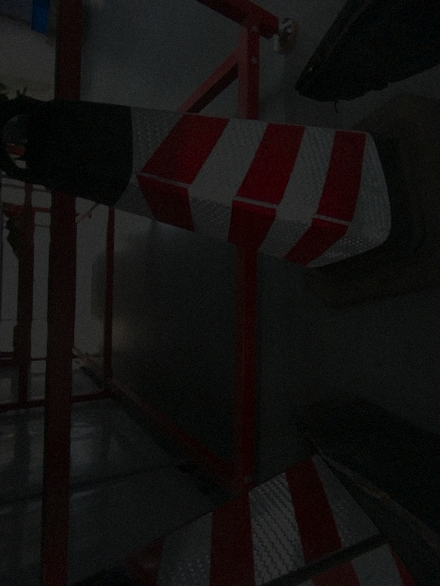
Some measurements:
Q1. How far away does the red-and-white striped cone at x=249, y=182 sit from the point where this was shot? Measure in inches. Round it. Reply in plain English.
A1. The z-distance from the camera to the red-and-white striped cone at x=249, y=182 is 20 inches.

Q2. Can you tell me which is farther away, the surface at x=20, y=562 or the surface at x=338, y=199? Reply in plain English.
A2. Seen from the camera, of the surface at x=20, y=562 and the surface at x=338, y=199 the further one is the surface at x=20, y=562.

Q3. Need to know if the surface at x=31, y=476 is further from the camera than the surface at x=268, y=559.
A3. Yes

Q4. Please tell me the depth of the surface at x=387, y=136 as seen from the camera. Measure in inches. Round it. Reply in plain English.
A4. From the viewpoint of this photo, the surface at x=387, y=136 is 26 inches away.

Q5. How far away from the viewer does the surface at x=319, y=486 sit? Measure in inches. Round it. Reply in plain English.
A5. In camera coordinates, the surface at x=319, y=486 has a depth of 23 inches.

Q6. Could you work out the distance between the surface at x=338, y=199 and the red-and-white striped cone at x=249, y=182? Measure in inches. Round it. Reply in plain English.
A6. The distance from the surface at x=338, y=199 to the red-and-white striped cone at x=249, y=182 is 6 inches.

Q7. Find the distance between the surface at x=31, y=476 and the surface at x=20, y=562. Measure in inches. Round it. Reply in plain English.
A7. Going straight from the surface at x=31, y=476 to the surface at x=20, y=562 covers 15 inches.

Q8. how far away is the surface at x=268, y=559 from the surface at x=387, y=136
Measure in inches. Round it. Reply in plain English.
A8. In the real scene, the surface at x=387, y=136 and the surface at x=268, y=559 are separated by 27 inches, point to point.

